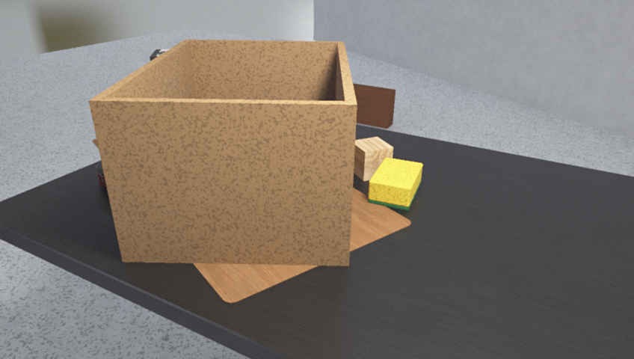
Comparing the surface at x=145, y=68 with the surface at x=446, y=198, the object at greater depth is the surface at x=446, y=198.
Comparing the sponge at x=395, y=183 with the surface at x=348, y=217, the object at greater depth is the sponge at x=395, y=183.
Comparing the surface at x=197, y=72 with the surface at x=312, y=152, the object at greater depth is the surface at x=197, y=72.
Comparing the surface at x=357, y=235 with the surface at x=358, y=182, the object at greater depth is the surface at x=358, y=182.
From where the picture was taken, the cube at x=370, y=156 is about 827 millimeters away.
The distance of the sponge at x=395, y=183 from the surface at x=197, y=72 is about 439 millimeters.
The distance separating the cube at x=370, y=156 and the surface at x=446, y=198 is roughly 149 millimeters.
